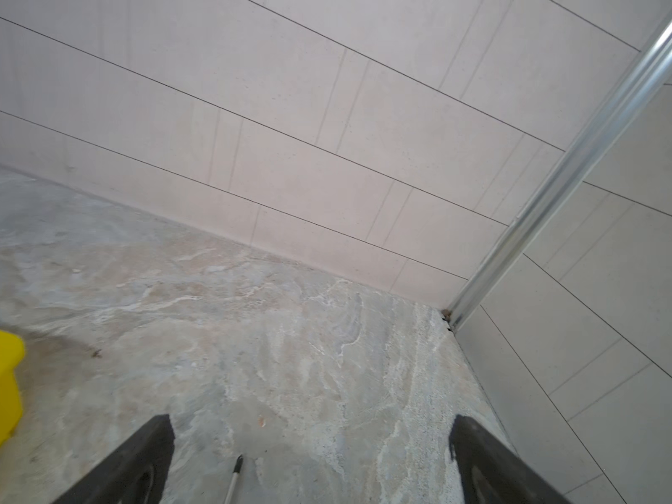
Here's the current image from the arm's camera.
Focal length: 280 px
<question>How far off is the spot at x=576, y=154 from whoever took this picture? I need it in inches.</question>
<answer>Approx. 19.3 inches.</answer>
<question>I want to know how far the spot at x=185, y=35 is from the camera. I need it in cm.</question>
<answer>Approx. 39.7 centimetres.</answer>
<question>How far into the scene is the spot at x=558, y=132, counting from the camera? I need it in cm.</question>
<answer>Approx. 49.0 centimetres.</answer>
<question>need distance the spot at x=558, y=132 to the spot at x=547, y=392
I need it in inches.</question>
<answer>Approx. 14.8 inches.</answer>
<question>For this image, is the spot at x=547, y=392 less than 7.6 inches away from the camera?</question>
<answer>Nope.</answer>
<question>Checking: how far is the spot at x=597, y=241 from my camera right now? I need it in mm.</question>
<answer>Approx. 436 millimetres.</answer>
